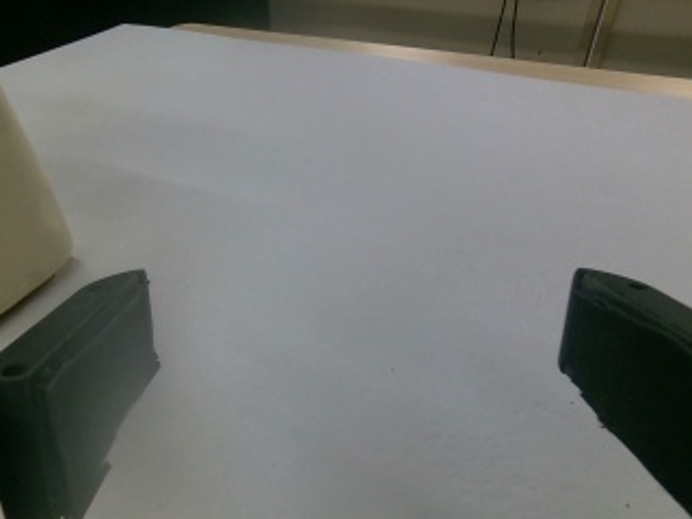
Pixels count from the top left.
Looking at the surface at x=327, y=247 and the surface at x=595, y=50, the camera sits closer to the surface at x=327, y=247.
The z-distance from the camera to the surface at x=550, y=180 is 272 millimetres.
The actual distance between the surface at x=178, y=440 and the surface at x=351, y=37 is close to 1607 millimetres.
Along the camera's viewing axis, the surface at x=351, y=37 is 1551 millimetres out.
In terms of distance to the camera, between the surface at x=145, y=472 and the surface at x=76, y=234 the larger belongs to the surface at x=76, y=234.
